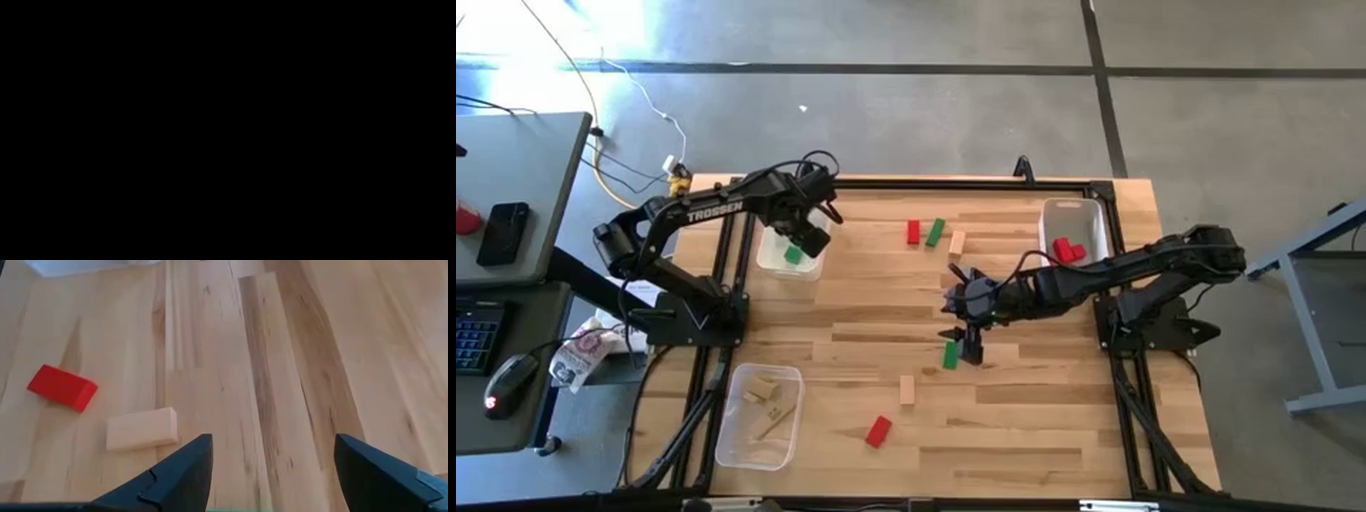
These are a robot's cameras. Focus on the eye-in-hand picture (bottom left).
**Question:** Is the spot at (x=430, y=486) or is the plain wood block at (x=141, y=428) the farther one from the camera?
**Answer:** The plain wood block at (x=141, y=428), I'd say.

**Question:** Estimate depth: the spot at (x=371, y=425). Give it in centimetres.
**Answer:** It's 23.8 cm away.

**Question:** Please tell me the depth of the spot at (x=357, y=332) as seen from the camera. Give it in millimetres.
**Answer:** It's 282 mm away.

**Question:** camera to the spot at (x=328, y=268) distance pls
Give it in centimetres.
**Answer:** Roughly 32.6 cm from the viewpoint.

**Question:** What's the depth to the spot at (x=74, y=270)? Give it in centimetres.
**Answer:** The camera is 38.8 cm from the spot at (x=74, y=270).

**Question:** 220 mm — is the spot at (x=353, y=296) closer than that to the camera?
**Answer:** no

